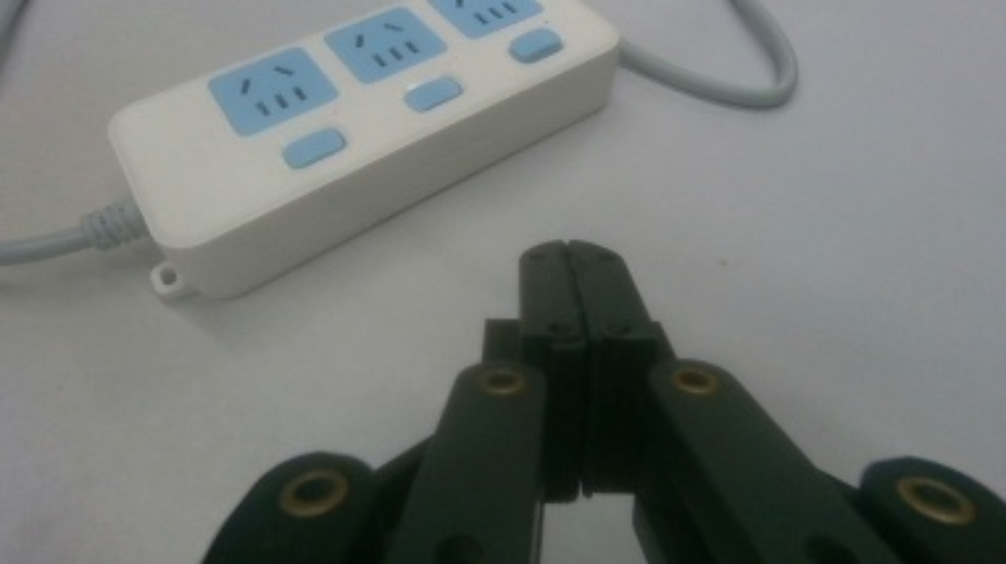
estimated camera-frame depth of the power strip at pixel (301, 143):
17.4 centimetres.
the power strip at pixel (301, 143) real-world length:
16.3 centimetres.
